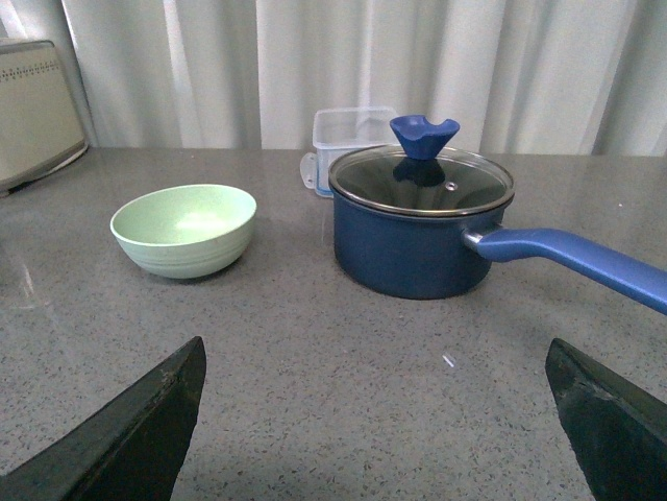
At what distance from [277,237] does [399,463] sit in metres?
0.286

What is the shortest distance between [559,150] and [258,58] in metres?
0.547

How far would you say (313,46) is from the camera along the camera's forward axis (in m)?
0.672

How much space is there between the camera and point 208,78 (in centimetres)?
68.9

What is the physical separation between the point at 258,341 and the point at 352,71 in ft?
1.752

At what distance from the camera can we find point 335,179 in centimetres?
37.3

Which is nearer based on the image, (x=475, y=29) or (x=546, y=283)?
(x=546, y=283)

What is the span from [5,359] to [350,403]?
0.258 m

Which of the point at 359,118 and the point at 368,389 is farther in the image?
the point at 359,118

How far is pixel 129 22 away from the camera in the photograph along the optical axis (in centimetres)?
65.8

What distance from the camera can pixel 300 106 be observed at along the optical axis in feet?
2.346

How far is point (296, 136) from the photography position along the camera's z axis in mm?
743

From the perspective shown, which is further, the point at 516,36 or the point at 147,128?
the point at 147,128

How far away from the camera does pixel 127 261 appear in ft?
1.387

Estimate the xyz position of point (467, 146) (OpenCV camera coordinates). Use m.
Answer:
(0.240, -0.195, 0.743)

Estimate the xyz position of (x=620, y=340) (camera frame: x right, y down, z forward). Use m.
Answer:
(0.226, 0.067, 0.324)

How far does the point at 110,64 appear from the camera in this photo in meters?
0.677

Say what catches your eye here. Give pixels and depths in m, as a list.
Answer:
- green bowl (186, 228): 0.449 m
- long handle (573, 265): 0.257 m
